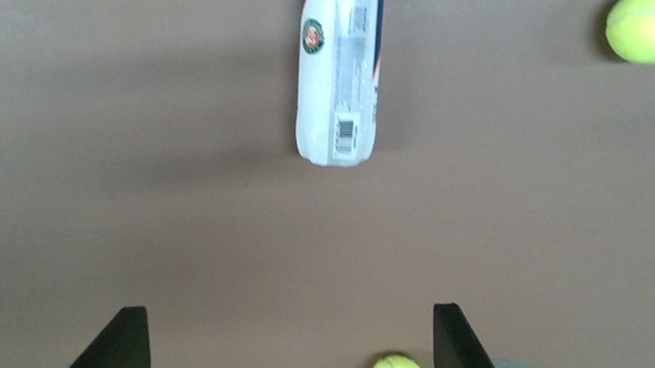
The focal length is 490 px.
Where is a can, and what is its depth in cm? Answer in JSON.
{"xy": [345, 41], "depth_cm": 40.8}
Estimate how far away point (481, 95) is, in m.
0.487
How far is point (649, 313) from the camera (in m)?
0.548
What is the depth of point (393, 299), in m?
0.551
